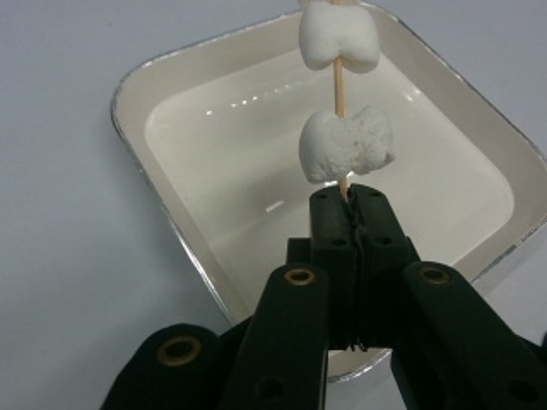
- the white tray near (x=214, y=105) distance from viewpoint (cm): 17.3
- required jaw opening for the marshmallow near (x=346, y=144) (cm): 1.3
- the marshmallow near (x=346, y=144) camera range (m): 0.087
